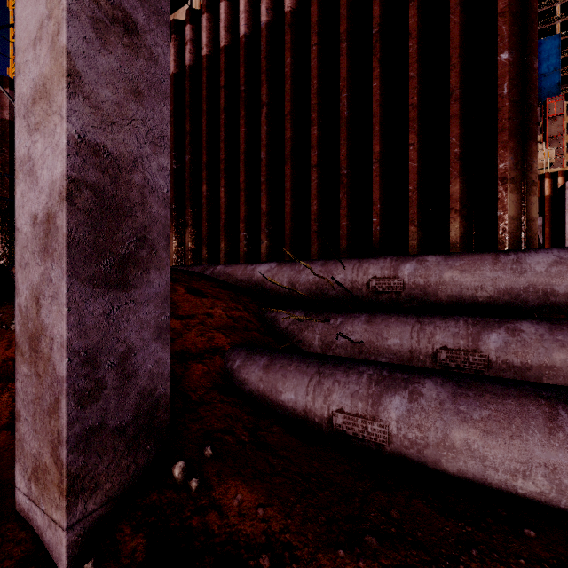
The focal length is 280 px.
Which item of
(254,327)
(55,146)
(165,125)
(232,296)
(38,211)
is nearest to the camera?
(55,146)

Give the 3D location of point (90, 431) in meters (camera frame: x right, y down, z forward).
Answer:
(-1.00, 0.76, 1.47)

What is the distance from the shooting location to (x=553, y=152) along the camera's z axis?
1750 cm

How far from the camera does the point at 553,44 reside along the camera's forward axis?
61.5 m

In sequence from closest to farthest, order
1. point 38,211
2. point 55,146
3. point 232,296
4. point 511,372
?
point 55,146, point 38,211, point 511,372, point 232,296

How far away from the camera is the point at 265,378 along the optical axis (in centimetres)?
244

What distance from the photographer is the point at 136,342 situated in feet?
5.52

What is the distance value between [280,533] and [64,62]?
8.46 ft

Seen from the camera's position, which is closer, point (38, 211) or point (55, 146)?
point (55, 146)

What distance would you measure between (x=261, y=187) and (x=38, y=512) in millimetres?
4846

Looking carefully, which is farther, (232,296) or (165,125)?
(232,296)

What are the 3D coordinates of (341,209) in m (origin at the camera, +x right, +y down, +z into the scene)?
(0.90, -1.17, 4.46)

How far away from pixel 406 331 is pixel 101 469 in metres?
2.60

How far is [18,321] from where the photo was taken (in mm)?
1648

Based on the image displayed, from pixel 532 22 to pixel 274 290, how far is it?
4.69 meters

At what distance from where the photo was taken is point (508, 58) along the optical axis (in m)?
3.43

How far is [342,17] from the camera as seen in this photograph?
14.6ft

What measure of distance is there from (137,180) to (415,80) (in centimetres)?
414

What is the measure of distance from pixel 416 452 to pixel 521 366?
128 cm

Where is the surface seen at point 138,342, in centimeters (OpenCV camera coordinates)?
(-87, 35, 170)

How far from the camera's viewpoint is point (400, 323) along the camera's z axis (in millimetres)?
2887

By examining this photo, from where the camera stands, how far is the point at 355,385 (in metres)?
2.09

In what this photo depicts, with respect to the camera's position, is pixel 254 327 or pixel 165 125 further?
pixel 254 327
